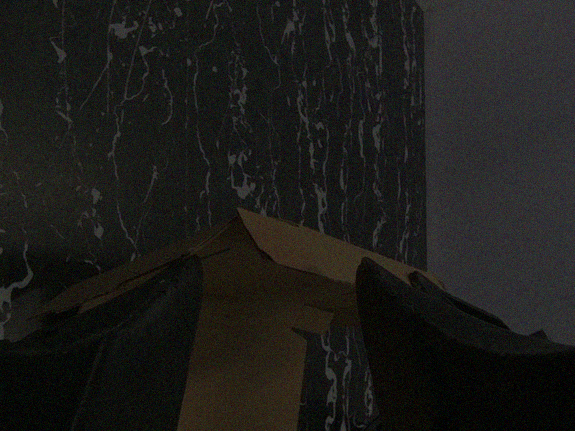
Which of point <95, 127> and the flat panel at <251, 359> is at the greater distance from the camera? The flat panel at <251, 359>
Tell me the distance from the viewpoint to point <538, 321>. 68.9 cm
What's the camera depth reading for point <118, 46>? 24.8 cm
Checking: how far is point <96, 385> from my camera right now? 6.5 cm
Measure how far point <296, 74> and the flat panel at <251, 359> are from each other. 28.9 cm
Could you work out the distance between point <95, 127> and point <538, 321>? 76.5 cm
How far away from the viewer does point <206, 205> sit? 30.7 cm
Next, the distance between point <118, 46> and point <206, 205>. 12.5 cm
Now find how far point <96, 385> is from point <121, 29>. 25.0 cm
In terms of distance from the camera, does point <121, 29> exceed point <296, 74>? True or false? False
